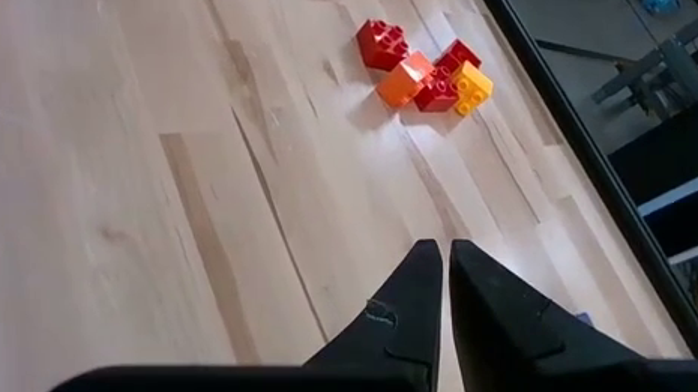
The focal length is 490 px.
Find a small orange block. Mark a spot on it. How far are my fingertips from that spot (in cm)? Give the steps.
Where the fingertips would meet: at (455, 264), depth ≈ 10.9 cm
Small orange block: at (401, 86), depth ≈ 35.5 cm
Ahead = object depth − fingertip depth = 35.5 − 10.9 = 24.6 cm
Right of the fingertips ≈ -1.5 cm
Down from the fingertips ≈ -8.7 cm
Straight-line distance = √(ahead² + right² + down²) = √(24.6² + (-1.5)² + (-8.7)²) = 26.1 cm
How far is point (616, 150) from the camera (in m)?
2.706
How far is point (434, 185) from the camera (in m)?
0.355
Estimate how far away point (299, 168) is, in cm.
28.7
